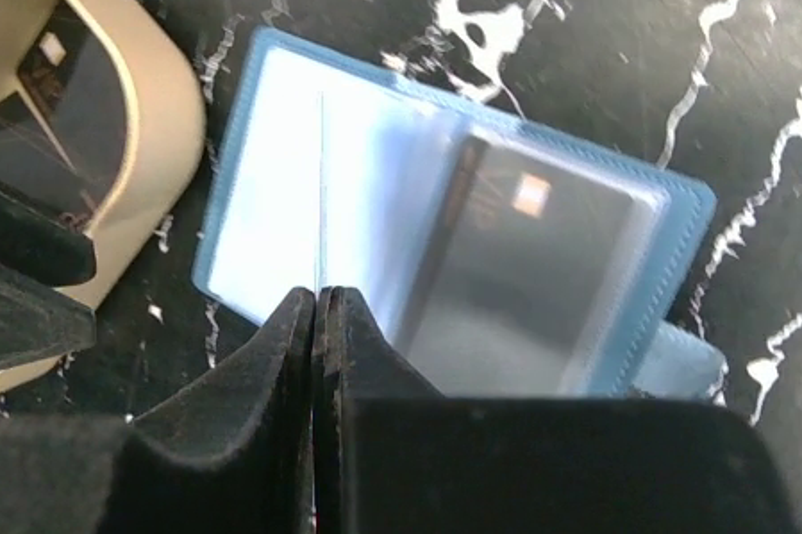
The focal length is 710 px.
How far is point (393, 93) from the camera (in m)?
0.226
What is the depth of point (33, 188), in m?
0.293
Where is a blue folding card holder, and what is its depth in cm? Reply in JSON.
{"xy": [517, 252], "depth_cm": 20.9}
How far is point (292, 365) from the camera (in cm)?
10.1
